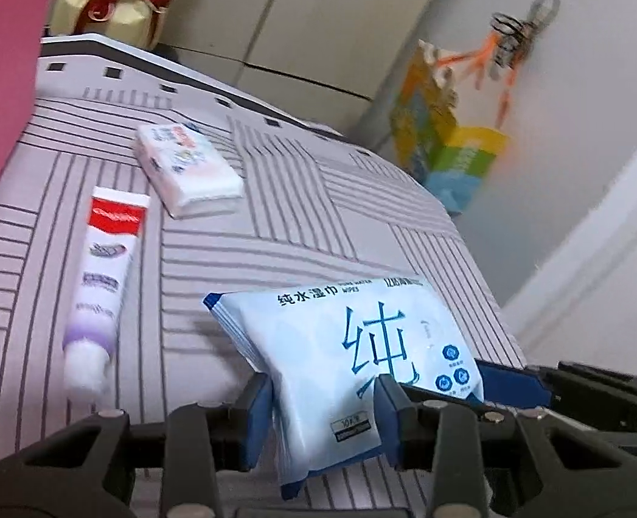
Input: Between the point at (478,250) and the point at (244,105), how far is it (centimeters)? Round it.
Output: 49 centimeters.
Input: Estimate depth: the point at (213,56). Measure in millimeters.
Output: 893 millimeters.
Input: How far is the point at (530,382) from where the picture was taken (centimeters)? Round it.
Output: 19 centimeters.
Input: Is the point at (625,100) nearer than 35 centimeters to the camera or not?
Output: No.
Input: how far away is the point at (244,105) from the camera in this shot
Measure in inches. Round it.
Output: 17 inches.
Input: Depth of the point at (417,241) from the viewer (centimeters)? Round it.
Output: 37 centimeters.
